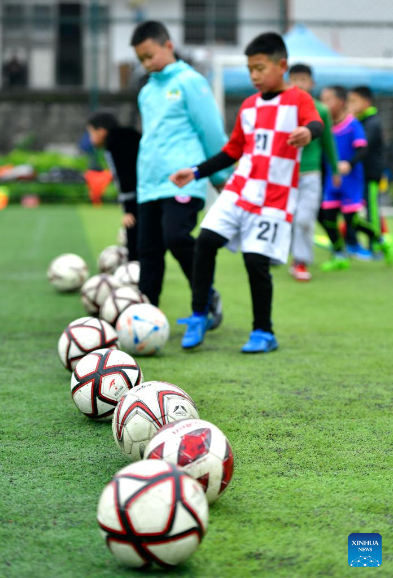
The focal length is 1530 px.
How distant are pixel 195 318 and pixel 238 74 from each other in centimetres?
2622

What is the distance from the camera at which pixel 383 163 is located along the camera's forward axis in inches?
826

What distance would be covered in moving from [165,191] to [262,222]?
1.32m

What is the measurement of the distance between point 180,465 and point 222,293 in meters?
10.1

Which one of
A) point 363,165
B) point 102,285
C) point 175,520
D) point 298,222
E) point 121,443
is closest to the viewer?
point 175,520

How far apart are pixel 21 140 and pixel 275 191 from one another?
39.1 meters

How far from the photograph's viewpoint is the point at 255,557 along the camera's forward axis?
4395mm

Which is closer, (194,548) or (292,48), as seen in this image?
(194,548)

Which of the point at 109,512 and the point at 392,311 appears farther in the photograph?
the point at 392,311

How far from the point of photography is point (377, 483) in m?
5.48

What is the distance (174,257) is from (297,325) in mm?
1338

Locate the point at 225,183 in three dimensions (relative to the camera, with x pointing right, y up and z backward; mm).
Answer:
(206, 746, -10812)

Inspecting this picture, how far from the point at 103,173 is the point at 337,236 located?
82.4 feet

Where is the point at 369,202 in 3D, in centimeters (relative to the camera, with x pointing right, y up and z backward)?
(228, 115, -2019)

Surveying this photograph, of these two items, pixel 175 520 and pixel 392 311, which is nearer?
pixel 175 520

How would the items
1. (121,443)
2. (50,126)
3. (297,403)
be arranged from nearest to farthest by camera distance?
(121,443) → (297,403) → (50,126)

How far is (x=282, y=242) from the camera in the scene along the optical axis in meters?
9.58

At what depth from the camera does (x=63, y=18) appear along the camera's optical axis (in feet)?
171

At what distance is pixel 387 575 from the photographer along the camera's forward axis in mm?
4234

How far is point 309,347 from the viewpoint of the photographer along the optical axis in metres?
10.2

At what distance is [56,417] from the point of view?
712 cm

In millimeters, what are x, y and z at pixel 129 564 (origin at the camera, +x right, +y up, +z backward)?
(-189, -773, -4277)

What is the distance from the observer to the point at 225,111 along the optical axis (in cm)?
4325
